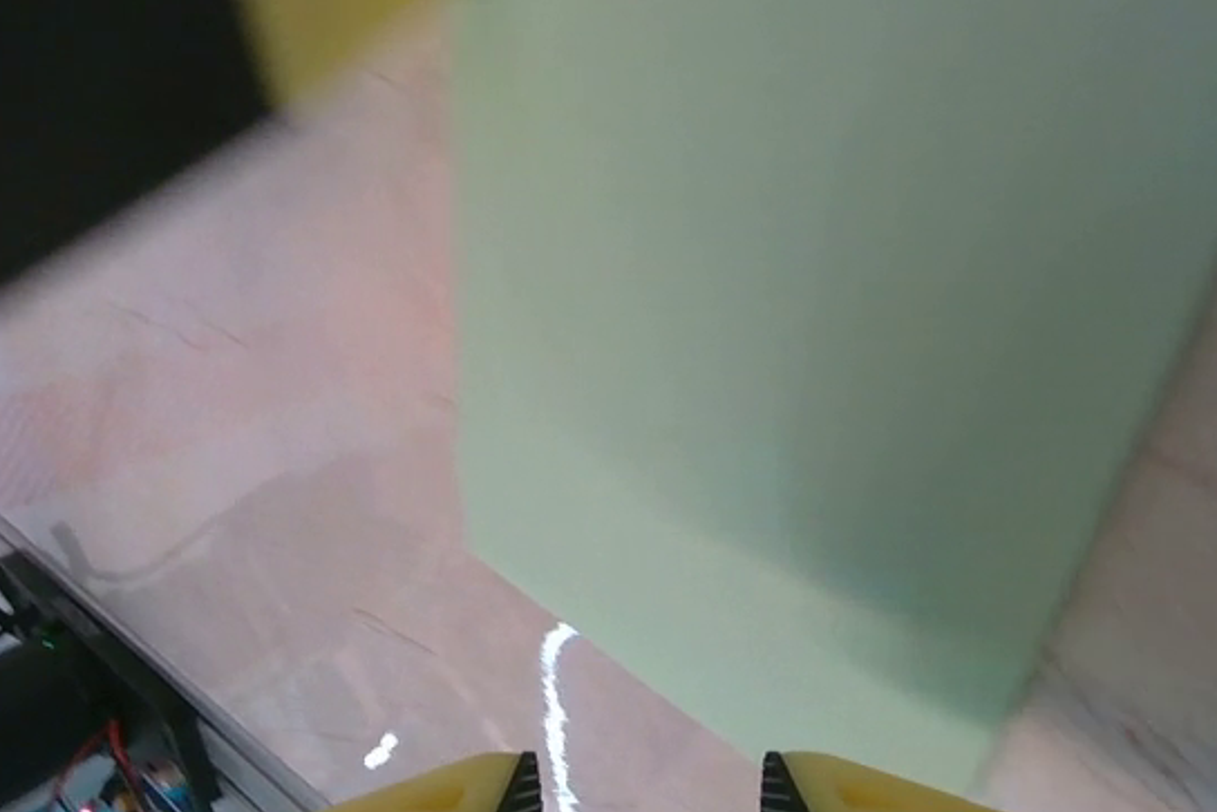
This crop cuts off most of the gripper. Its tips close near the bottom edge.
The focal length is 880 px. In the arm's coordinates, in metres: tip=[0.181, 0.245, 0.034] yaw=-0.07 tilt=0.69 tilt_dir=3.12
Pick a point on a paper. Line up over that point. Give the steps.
Paper: pixel (826, 260)
Spot straight below the gripper: (810, 638)
Gap right in the picture ≈ -0.002 m
Gap up in the picture ≈ 0.049 m
Picture right, in the arm's axes = (cos(yaw), sin(yaw)) = (cos(-0.07), sin(-0.07)) = (0.998, -0.070)
Picture up, in the arm's axes = (-sin(yaw), cos(yaw)) = (0.070, 0.998)
Move = gap right × picture right + gap up × picture up = -0.002 × (0.998, -0.070) + 0.049 × (0.070, 0.998) = (0.001, 0.049) m
Goal = tip + move = (0.181, 0.245) + (0.001, 0.049) = (0.182, 0.294) m
Distance to move = √(0.001² + 0.049²) = 0.049 m
Lined up to begin with (within 0.02 m)? 0.049 ≥ 0.02, so no
